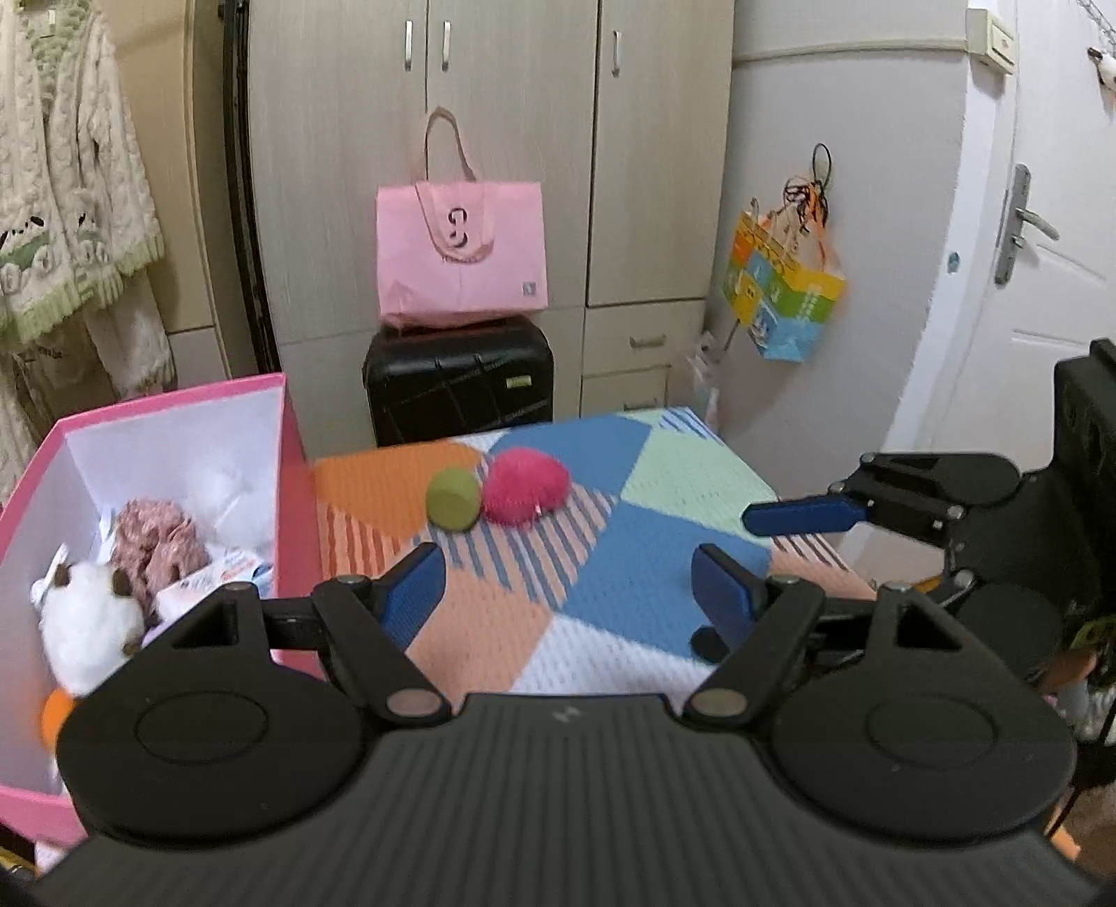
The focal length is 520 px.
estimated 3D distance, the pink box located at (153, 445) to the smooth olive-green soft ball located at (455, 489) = 23.4 centimetres
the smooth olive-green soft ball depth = 34.5 centimetres
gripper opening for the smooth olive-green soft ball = 3.8 centimetres
